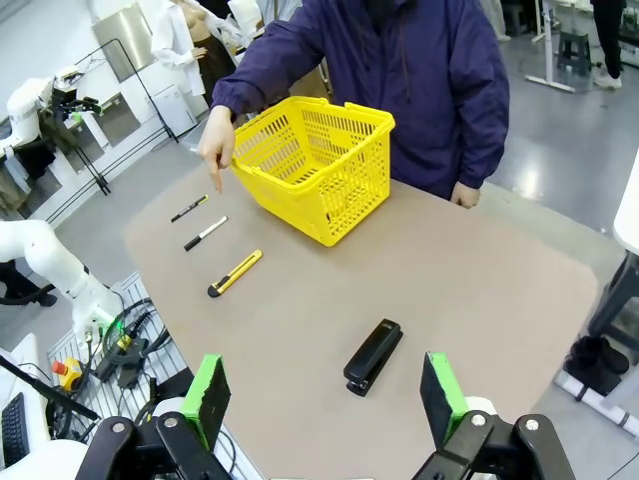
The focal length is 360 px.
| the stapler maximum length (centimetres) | 12 |
